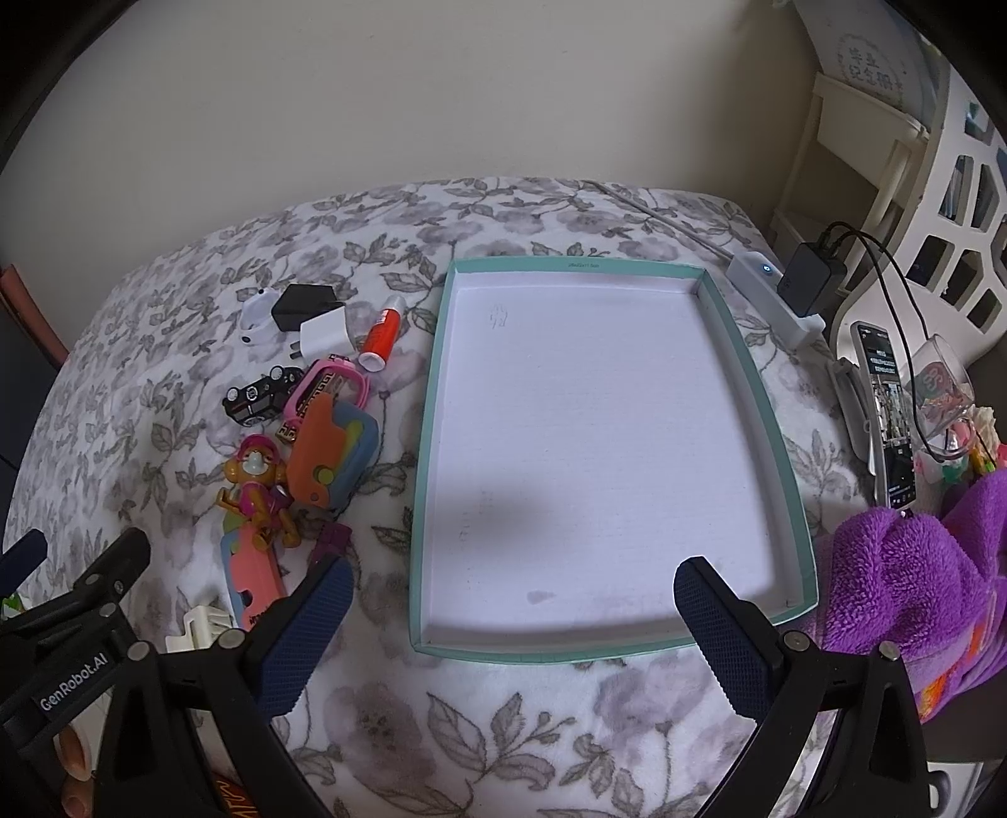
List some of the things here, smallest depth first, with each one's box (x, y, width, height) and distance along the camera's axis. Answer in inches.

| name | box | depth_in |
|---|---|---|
| black power adapter | [777, 243, 69, 74] | 9.4 |
| black toy car | [222, 366, 82, 61] | 9.8 |
| white shallow box lid | [410, 258, 408, 404] | 9.9 |
| pink plastic toy | [283, 358, 86, 69] | 10.1 |
| black box | [271, 284, 73, 48] | 11.6 |
| white power strip | [726, 251, 99, 100] | 11.9 |

